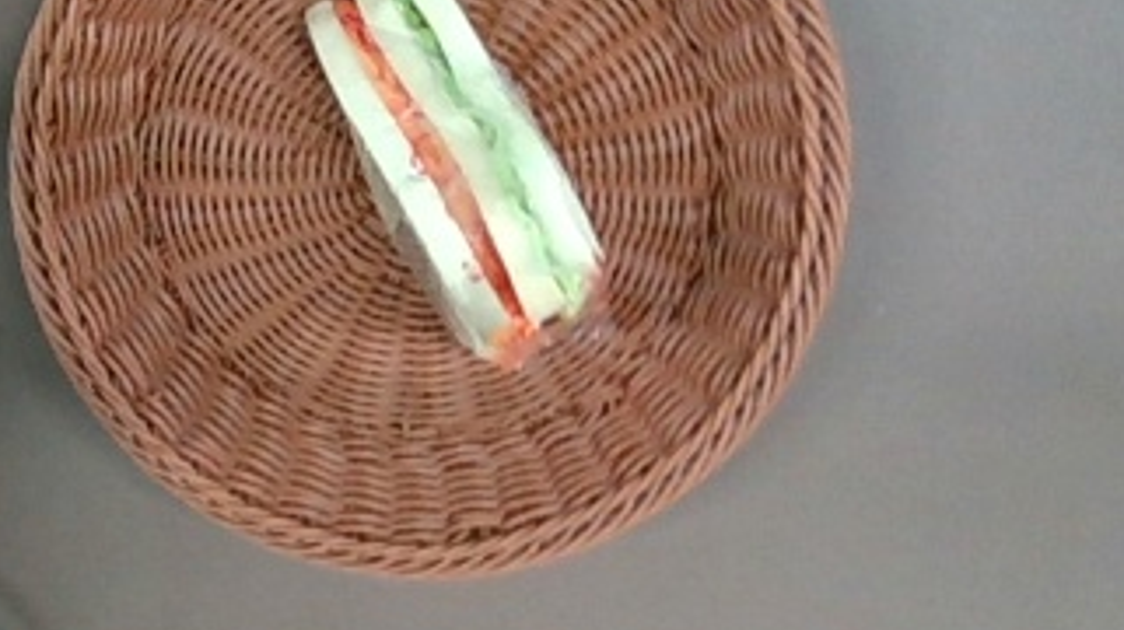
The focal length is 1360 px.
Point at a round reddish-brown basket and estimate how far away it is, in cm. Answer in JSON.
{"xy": [236, 313], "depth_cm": 53.4}
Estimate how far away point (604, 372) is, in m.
0.532
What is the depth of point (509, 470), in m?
0.534
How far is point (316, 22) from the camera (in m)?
0.471
